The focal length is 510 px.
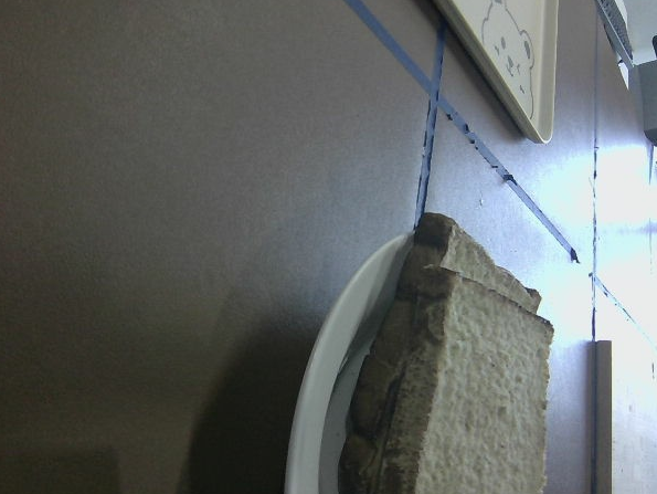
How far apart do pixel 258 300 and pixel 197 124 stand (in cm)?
7.0

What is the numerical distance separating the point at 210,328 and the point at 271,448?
2.22 inches

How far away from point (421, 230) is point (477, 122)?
0.20m

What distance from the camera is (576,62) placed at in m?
0.61

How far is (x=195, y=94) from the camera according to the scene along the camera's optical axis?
0.608ft

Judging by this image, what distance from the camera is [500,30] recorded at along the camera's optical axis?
42.0cm

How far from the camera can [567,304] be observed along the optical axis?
520 millimetres

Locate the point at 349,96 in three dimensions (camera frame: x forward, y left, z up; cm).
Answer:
(25.7, -1.0, 7.5)

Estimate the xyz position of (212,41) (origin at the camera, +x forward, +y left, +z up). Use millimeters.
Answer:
(193, 43, 77)

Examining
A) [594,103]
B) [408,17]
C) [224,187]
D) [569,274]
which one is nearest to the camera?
[224,187]

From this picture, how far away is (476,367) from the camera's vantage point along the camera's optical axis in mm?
200

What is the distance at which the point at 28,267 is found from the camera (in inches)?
5.45

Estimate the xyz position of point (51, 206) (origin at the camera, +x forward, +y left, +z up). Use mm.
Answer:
(144, 78, 12)

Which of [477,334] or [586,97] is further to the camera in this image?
[586,97]

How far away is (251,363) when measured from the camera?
0.20m

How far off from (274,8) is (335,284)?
12.3 cm

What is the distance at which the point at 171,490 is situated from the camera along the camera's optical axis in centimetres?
16.6

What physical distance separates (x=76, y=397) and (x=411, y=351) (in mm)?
111

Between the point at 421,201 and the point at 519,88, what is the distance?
206mm

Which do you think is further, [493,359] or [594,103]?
[594,103]

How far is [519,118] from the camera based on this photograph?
1.387 ft

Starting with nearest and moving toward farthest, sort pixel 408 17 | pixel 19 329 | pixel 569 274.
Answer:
pixel 19 329, pixel 408 17, pixel 569 274

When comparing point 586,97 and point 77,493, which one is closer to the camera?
point 77,493
